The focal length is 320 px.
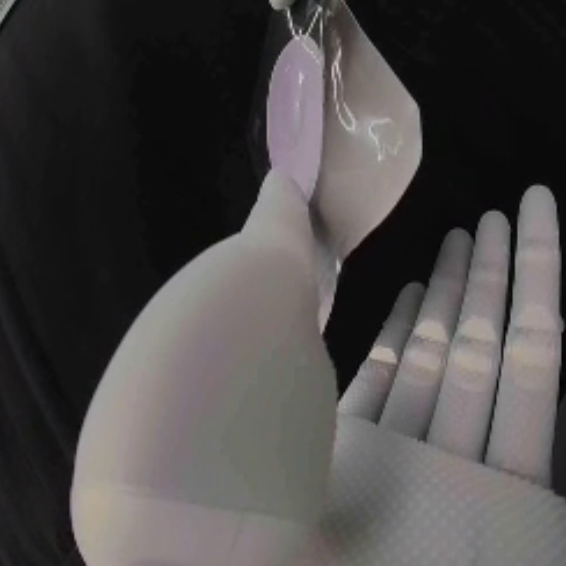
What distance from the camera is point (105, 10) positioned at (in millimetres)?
570

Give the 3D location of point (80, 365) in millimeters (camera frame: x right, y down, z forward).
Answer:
(-402, 132, 548)

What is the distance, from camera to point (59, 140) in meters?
0.570

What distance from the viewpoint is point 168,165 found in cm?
53.2

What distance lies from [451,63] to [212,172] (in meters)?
0.457

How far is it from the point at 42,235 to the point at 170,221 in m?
0.324

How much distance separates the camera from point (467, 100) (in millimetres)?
457

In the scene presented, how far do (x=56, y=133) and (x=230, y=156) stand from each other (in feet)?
1.412

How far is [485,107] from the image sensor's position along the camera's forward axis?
1.481ft

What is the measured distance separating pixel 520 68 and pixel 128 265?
0.797 metres

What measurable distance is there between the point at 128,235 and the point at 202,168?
170 millimetres

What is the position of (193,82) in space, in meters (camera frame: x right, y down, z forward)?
(-0.170, -0.297, 0.531)

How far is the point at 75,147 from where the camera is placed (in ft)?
1.846

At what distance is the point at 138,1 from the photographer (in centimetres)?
55.8

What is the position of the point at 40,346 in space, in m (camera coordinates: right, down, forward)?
(-0.520, 0.113, 0.563)

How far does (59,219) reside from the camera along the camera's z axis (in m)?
0.562

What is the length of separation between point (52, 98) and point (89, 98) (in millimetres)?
130

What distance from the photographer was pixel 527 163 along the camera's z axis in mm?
438
